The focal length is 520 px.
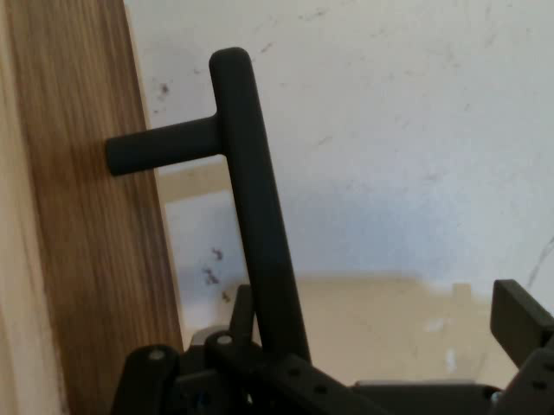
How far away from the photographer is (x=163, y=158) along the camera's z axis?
0.18 metres

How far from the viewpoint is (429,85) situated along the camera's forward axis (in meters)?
0.24

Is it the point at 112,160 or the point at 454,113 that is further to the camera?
the point at 454,113

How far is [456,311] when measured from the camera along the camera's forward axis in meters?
0.23

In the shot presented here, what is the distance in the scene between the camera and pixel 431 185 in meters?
0.24

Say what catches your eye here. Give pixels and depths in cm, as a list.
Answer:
- handle (260, 226): 16.1 cm

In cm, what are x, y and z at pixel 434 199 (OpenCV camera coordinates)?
(7.0, -0.3, 23.5)

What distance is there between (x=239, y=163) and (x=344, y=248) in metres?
0.09

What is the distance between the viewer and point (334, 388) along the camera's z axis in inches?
4.00

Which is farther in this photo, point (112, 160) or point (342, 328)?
point (342, 328)

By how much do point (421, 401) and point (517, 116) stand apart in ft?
0.56

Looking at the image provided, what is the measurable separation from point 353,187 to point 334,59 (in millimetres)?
61

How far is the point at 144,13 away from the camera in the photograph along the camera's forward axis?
0.26 metres

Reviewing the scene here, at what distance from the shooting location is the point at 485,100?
0.24m

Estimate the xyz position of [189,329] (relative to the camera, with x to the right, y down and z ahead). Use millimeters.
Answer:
(-41, 57, 242)

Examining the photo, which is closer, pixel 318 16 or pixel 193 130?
pixel 193 130

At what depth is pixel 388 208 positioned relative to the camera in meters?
0.24

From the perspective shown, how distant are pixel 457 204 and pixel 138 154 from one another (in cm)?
14.0
